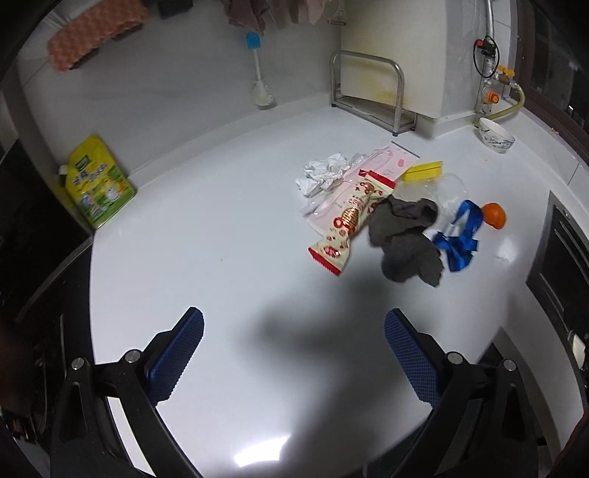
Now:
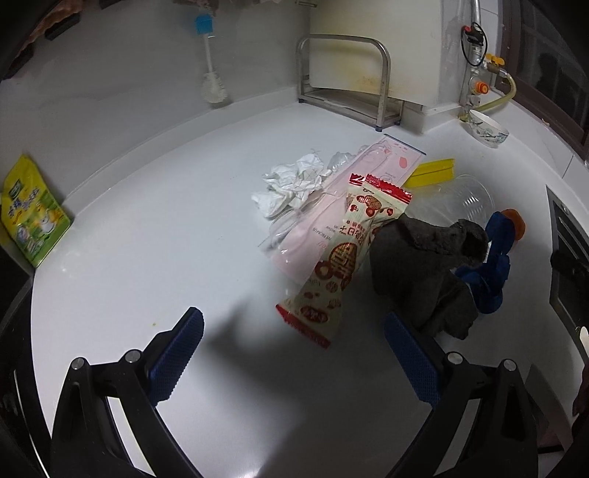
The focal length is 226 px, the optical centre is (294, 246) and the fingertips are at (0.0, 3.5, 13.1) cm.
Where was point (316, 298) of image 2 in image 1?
[333, 240]
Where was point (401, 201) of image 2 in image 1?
[388, 187]
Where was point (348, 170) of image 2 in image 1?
[360, 167]
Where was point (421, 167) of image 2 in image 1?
[414, 166]
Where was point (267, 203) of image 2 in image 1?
[306, 186]
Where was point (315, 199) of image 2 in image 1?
[338, 184]
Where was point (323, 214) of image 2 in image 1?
[342, 194]
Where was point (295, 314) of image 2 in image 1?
[320, 252]
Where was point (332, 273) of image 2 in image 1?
[342, 224]
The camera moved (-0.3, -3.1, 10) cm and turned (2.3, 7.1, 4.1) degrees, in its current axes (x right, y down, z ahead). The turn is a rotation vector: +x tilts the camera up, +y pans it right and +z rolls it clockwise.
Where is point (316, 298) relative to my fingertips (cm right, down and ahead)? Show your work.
In image 1: (333, 240)
Lens distortion: small
Corrected for the turn = (333, 240) rotated by (-2.3, -7.1, -4.1) degrees = (304, 247)
Disparity in y = 247 - 298 = -51 px
Pixels from centre = 247 - 246 = 1 px
Depth = (focal length × move down - pixels from centre × move ahead) / disparity = (226 × (-3.1) - 1 × 10) / (-51) = (-700.6 - 10) / (-51) = -710.6 / (-51) = 13.9 cm
Right of the camera = (x - centre x) × depth / focal length = (316 - 294) × 13.9 / 226 = 1.4 cm
Down from the camera = (y - centre y) × depth / focal length = (298 - 246) × 13.9 / 226 = 3.2 cm
Offset = (right, down, depth) - fingertips = (1.4, 3.2, 13.9) - (0.0, 3.5, 13.1) = (1.4, -0.3, 0.8) cm
Would closing now pinch that exact spot? maybe
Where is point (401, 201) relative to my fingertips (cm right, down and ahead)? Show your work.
In image 1: (388, 187)
Lens distortion: small
Corrected for the turn = (388, 187) rotated by (-2.3, -7.1, -4.1) degrees = (352, 194)
Disparity in x = 352 - 401 = -49 px
Pixels from centre = 352 - 294 = 58 px
Depth = (focal length × move right - pixels from centre × move ahead) / disparity = (226 × (-0.3) - 58 × 10) / (-49) = (-67.8 - 580) / (-49) = -647.8 / (-49) = 13.2 cm
Right of the camera ≈ 6.9 cm
Down from the camera ≈ -2.9 cm
Offset = (right, down, depth) - fingertips = (6.9, -2.9, 13.2) - (0.0, 3.5, 13.1) = (6.9, -6.4, 0.1) cm
Would closing now pinch that exact spot? no
